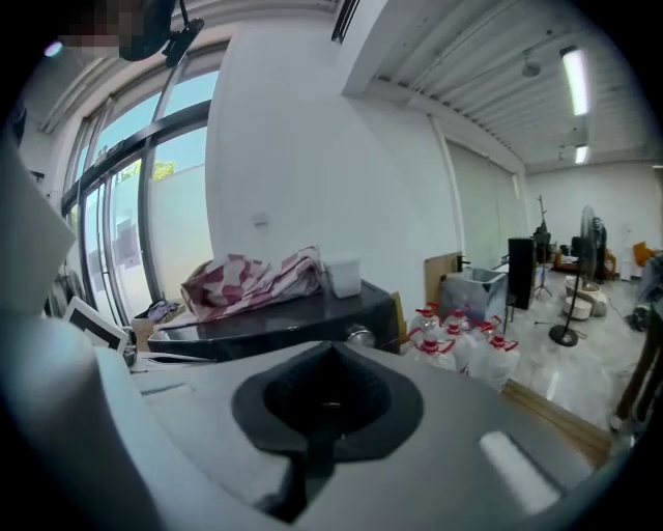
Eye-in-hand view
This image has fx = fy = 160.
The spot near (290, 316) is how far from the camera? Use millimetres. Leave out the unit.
295
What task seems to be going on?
No clear task is visible; the gripper isn't holding anything that can be seen.
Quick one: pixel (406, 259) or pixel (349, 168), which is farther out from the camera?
pixel (406, 259)
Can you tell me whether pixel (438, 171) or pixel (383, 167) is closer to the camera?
pixel (383, 167)
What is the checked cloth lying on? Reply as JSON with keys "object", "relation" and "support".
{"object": "checked cloth", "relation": "on", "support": "shiny black surface"}
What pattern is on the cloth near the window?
Red and white checks
